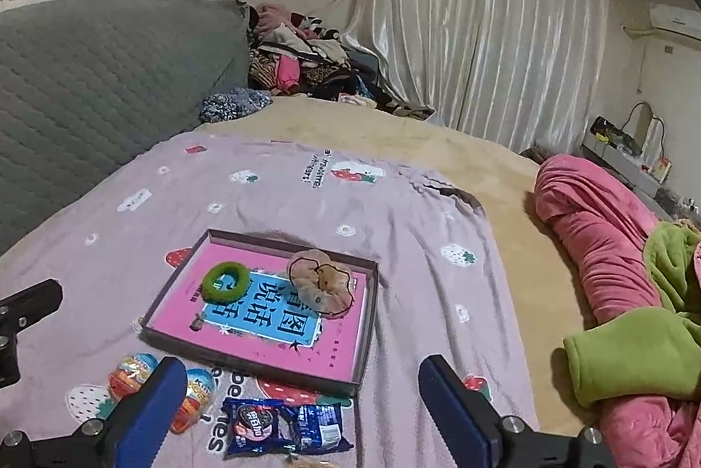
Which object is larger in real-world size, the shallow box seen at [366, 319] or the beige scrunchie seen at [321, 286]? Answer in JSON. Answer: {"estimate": "shallow box"}
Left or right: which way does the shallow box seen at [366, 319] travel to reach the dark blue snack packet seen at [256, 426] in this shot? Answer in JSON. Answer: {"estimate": "left"}
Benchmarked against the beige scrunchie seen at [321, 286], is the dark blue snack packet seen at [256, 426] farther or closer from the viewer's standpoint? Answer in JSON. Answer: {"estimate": "closer"}
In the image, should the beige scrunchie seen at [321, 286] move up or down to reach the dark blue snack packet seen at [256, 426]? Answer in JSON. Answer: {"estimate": "down"}
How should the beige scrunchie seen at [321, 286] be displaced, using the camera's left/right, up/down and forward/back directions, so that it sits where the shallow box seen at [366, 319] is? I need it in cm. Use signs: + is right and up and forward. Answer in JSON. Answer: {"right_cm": 6.6, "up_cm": -4.8, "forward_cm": -1.4}
